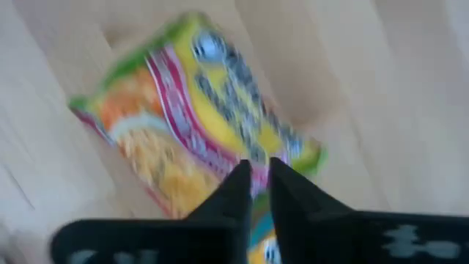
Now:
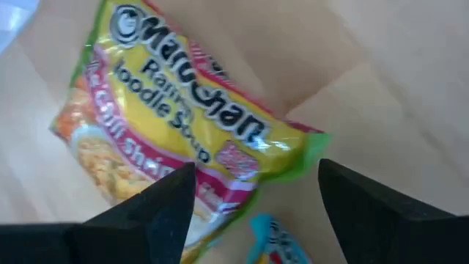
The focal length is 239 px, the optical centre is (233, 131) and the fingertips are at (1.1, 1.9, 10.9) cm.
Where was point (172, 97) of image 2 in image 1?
[238, 109]
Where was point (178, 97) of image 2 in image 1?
[244, 110]
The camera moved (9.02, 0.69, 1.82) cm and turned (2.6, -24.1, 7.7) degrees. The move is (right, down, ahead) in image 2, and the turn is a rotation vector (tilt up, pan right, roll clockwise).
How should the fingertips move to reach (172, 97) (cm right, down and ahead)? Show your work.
Same point in image 1: (238, 109)
Lens distortion: small
With the camera's turn undone = (238, 109) rotated by (-2.6, 24.1, -7.7) degrees = (343, 111)
Parallax in x = 343 − 172 = 171 px
Pixels from centre = 343 − 233 = 110 px
Depth = (focal length × move right − pixels from centre × move ahead) ÷ parallax = (239 × 9.02 − 110 × 1.82) ÷ 171 = (2155.78 − 200.2) ÷ 171 = 1955.58 ÷ 171 = 11.4 cm
Right of the camera = (x − centre x) × depth ÷ focal length = (172 − 233) × 11.4 ÷ 239 = -2.9 cm
Down from the camera = (y − centre y) × depth ÷ focal length = (97 − 131) × 11.4 ÷ 239 = -1.6 cm
From the fingertips = (right, down, depth) − fingertips = (-2.9, -1.6, 11.4) − (1.1, 1.9, 10.9) = (-4.0, -3.5, 0.5) cm
Between the fingers? no
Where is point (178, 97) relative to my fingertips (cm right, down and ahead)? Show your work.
Same point in image 1: (244, 110)
Lens distortion: small
With the camera's turn undone = (244, 110) rotated by (-2.6, 24.1, -7.7) degrees = (350, 110)
Parallax in x = 350 − 178 = 172 px
Pixels from centre = 350 − 233 = 117 px
Depth = (focal length × move right − pixels from centre × move ahead) ÷ parallax = (239 × 9.02 − 117 × 1.82) ÷ 172 = (2155.78 − 212.94) ÷ 172 = 1942.84 ÷ 172 = 11.3 cm
Right of the camera = (x − centre x) × depth ÷ focal length = (178 − 233) × 11.3 ÷ 239 = -2.6 cm
Down from the camera = (y − centre y) × depth ÷ focal length = (97 − 131) × 11.3 ÷ 239 = -1.6 cm
From the fingertips = (right, down, depth) − fingertips = (-2.6, -1.6, 11.3) − (1.1, 1.9, 10.9) = (-3.7, -3.5, 0.4) cm
Between the fingers? no
